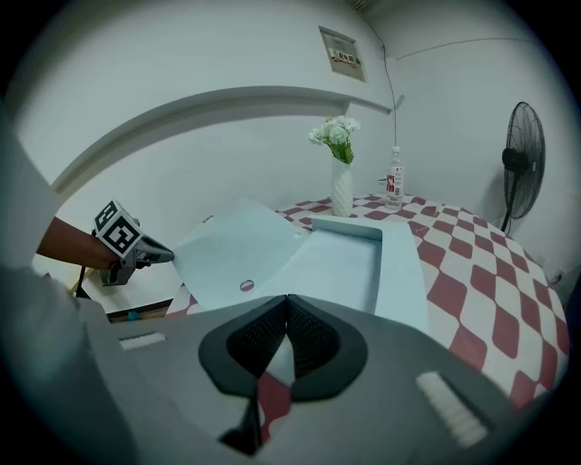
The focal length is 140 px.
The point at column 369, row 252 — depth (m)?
0.254 m
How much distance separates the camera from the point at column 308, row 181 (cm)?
108.5 cm
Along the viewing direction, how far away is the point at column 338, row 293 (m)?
0.194 m
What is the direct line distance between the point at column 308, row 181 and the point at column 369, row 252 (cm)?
94.1 cm
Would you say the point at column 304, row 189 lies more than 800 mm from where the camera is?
Yes
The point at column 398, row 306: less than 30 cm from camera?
Yes
